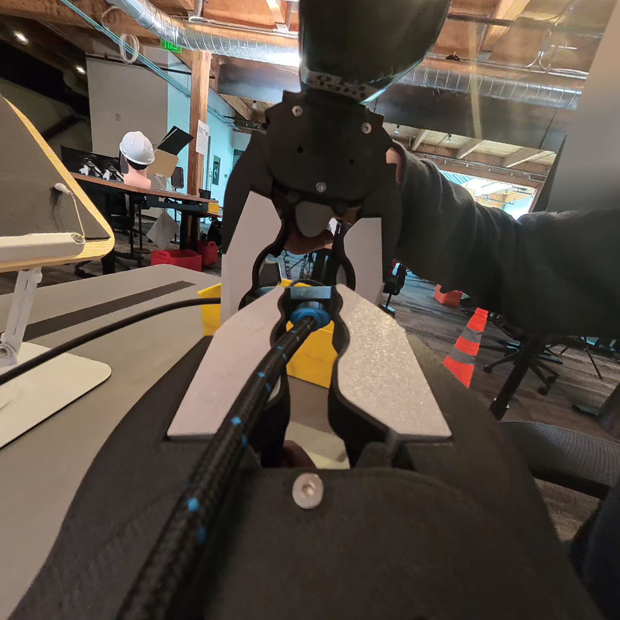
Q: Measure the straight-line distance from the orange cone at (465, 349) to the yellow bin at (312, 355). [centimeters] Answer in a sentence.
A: The segment joining the orange cone at (465, 349) and the yellow bin at (312, 355) has a length of 117cm.
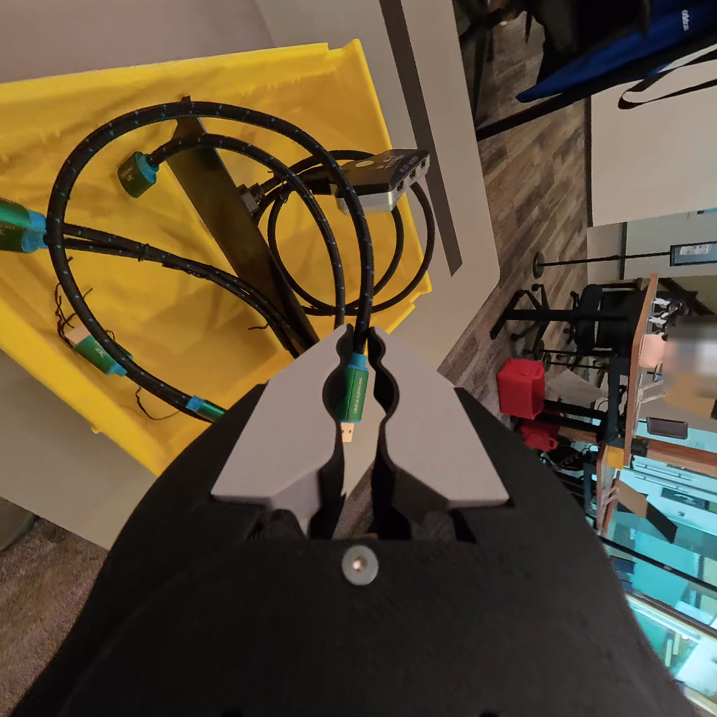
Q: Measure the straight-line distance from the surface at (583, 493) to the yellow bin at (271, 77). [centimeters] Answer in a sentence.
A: The segment joining the surface at (583, 493) and the yellow bin at (271, 77) has a length of 426cm.
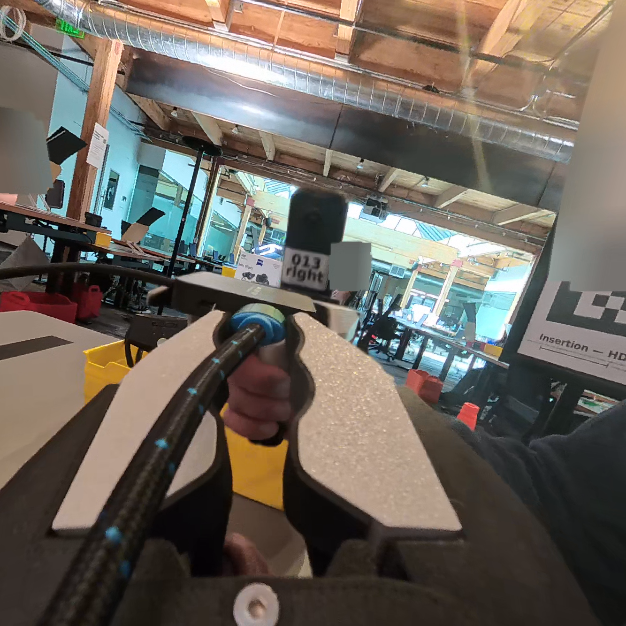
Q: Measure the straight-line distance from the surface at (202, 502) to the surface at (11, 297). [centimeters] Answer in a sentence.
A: The segment joining the surface at (202, 502) and the surface at (11, 297) has a length of 304cm.
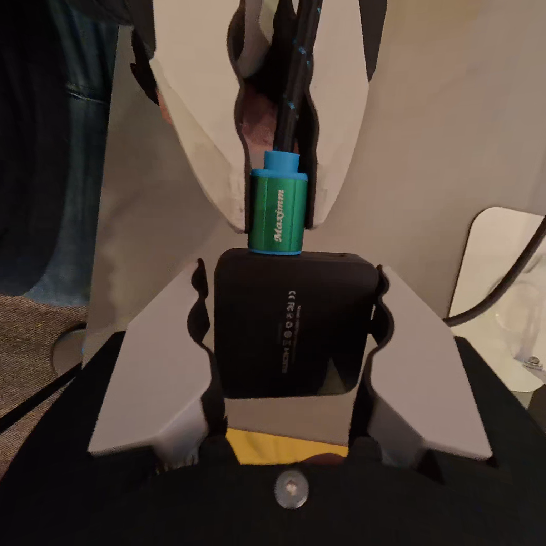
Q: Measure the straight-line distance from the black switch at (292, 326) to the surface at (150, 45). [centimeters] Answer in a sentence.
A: The segment joining the black switch at (292, 326) and the surface at (150, 45) has a length of 10cm.
